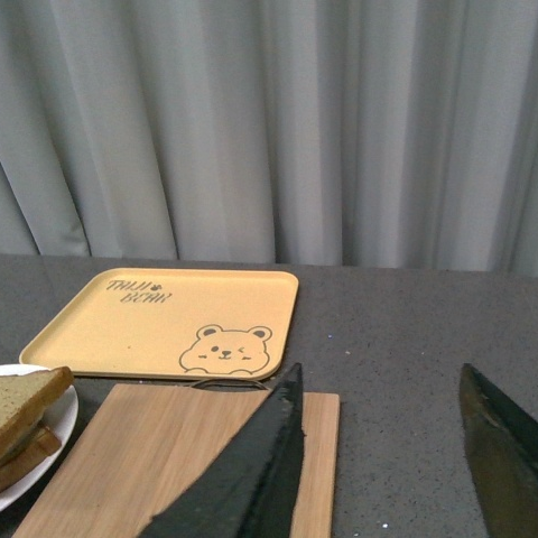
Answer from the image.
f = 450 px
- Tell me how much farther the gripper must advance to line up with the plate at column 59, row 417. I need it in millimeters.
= 216
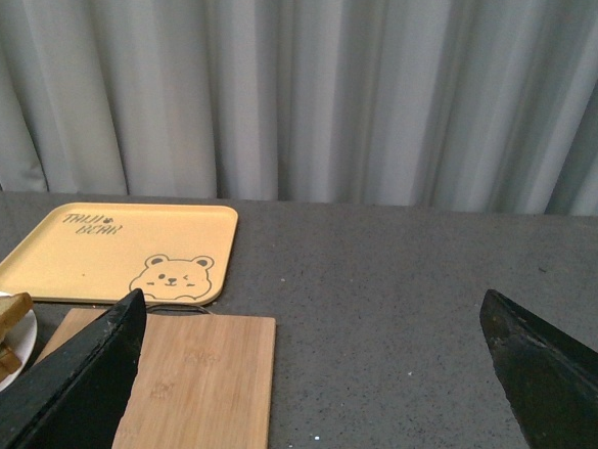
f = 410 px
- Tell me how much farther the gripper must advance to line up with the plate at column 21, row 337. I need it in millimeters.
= 221
